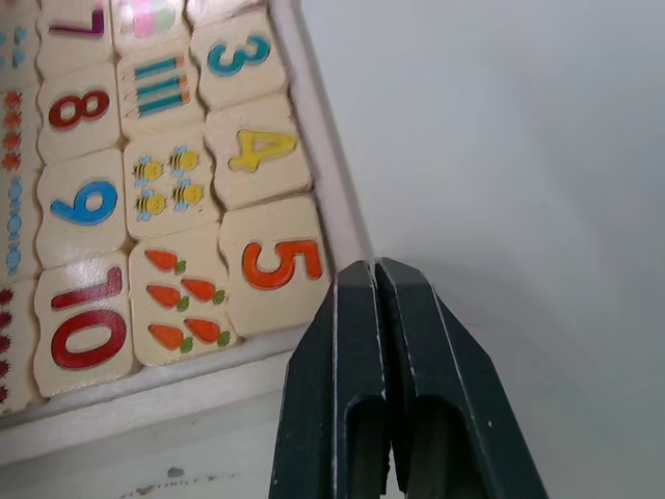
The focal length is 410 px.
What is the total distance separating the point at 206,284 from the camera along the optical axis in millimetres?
109

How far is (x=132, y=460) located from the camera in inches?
3.92

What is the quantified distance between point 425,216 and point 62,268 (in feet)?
0.34

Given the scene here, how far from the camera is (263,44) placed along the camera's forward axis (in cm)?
13.4

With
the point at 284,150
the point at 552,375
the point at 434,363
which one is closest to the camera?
the point at 434,363

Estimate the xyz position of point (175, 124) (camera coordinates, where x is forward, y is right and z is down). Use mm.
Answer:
(127, -50, -38)

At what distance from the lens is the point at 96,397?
0.10 metres

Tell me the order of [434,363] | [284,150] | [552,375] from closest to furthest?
[434,363] → [552,375] → [284,150]

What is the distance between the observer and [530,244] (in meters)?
0.11

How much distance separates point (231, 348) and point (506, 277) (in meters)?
0.07

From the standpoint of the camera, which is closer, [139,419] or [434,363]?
[434,363]

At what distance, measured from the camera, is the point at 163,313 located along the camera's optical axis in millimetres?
107

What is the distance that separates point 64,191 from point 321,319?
0.10 meters

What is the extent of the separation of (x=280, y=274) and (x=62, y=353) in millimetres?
62

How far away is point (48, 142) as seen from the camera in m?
0.13

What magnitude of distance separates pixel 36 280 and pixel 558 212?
0.15 m

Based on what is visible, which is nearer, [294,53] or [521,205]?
[521,205]

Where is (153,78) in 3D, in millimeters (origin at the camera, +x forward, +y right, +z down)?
(134, -61, -56)

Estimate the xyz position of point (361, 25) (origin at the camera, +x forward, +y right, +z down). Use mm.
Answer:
(138, 9, -75)

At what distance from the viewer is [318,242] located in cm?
11.0

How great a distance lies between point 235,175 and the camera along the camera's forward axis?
0.12m

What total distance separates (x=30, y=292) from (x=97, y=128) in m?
0.06

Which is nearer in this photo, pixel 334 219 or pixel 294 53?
pixel 334 219
